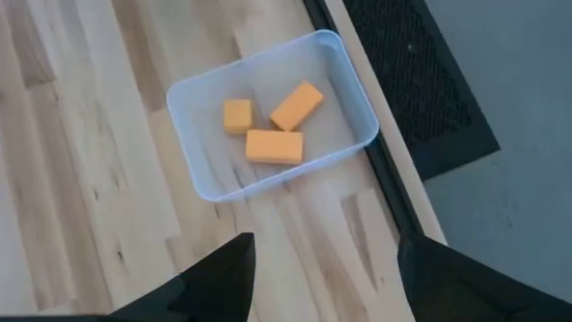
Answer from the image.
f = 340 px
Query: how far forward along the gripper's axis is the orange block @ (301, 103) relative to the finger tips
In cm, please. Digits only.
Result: 29
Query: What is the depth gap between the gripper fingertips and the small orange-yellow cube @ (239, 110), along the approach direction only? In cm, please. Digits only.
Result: 28
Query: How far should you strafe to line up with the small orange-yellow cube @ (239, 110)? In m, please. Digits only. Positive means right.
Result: -0.07
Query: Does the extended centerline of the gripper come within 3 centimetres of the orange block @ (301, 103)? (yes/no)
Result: Yes
